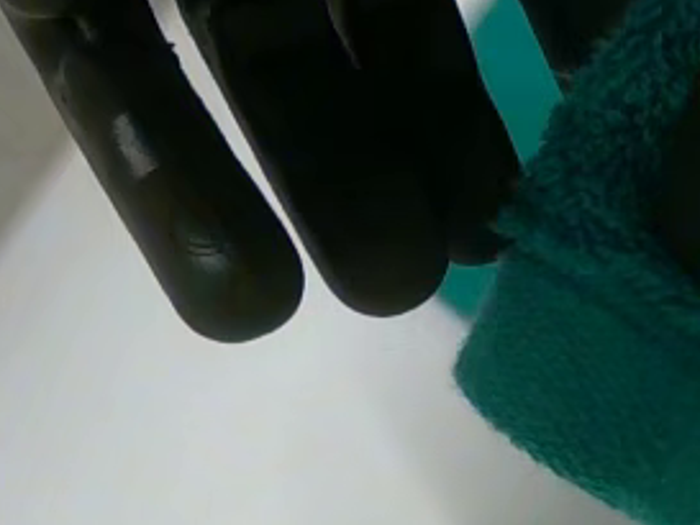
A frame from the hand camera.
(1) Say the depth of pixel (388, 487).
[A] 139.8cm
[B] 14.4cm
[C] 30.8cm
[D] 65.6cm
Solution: C
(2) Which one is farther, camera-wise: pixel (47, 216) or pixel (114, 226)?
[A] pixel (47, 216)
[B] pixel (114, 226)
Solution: A
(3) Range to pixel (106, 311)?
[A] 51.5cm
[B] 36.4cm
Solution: A
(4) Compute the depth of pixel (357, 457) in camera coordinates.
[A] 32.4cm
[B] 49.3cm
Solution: A
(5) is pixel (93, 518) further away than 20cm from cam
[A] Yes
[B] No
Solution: A
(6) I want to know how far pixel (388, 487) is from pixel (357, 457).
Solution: 2.0cm
